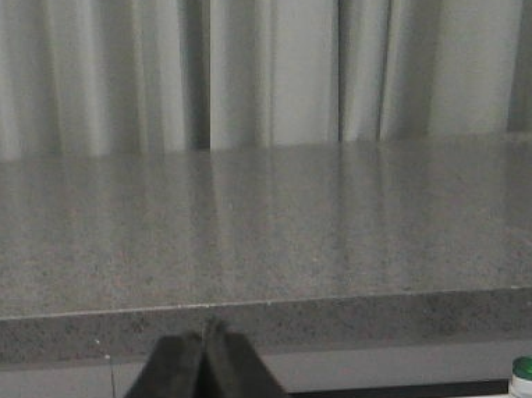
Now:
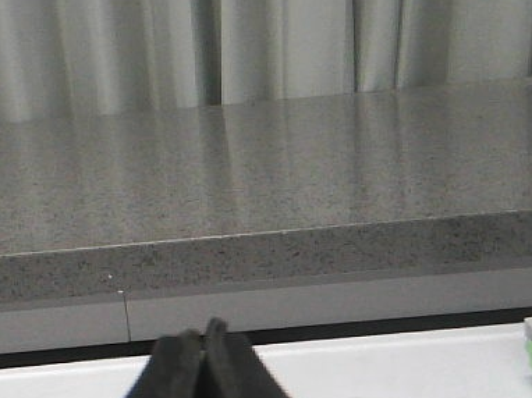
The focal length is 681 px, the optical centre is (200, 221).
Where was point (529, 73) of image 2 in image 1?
[508, 128]
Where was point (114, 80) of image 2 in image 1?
[105, 122]
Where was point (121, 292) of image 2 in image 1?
[108, 357]
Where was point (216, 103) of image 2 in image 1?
[204, 148]
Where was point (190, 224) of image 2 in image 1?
[177, 290]
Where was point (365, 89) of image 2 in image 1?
[350, 139]
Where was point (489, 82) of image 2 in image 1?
[469, 137]
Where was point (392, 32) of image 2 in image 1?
[376, 85]
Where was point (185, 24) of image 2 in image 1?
[176, 71]
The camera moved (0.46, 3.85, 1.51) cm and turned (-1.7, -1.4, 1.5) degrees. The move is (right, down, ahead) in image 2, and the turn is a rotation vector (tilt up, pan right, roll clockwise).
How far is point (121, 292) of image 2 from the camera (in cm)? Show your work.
In image 1: (108, 357)
Lens distortion: small
Without the rotation = (108, 357) rotated by (1.7, 1.4, -1.5) degrees = (129, 338)
Parallax in y = 338 − 292 = 46 px
Pixels from centre = 338 − 221 = 117 px
Depth = (focal length × move down − pixels from centre × move ahead) / parallax = (681 × 3.85 − 117 × 1.51) / 46 = (2621.85 − 176.67) / 46 = 2445.18 / 46 = 53.2 cm
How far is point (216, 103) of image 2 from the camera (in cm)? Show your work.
In image 1: (204, 148)
Lens distortion: small
Without the rotation = (204, 148) rotated by (1.7, 1.4, -1.5) degrees = (219, 127)
Parallax in y = 127 − 103 = 24 px
Pixels from centre = 127 − 221 = -94 px
Depth = (focal length × move down − pixels from centre × move ahead) / parallax = (681 × 3.85 − (-94) × 1.51) / 24 = (2621.85 − (-141.94)) / 24 = 2763.79 / 24 = 115.2 cm
